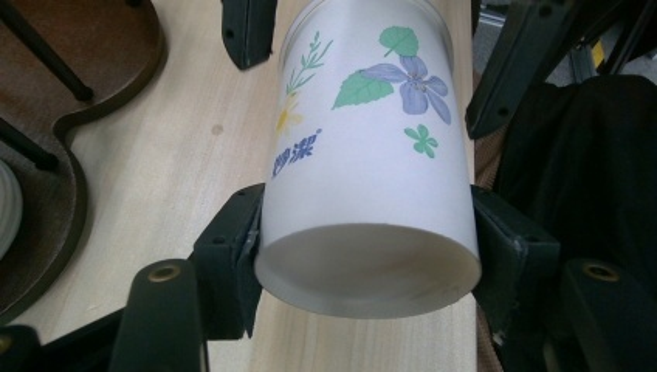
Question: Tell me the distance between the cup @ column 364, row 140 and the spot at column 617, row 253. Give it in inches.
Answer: 9.8 in or so.

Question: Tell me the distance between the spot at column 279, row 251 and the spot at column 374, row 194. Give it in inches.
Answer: 0.9 in or so.

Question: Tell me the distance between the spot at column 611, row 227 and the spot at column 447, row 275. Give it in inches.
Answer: 9.1 in or so.

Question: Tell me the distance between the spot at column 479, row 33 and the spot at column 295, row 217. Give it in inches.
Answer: 53.4 in or so.

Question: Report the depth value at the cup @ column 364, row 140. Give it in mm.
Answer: 66 mm from the camera.

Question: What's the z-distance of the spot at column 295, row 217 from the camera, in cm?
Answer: Maybe 6.3 cm.

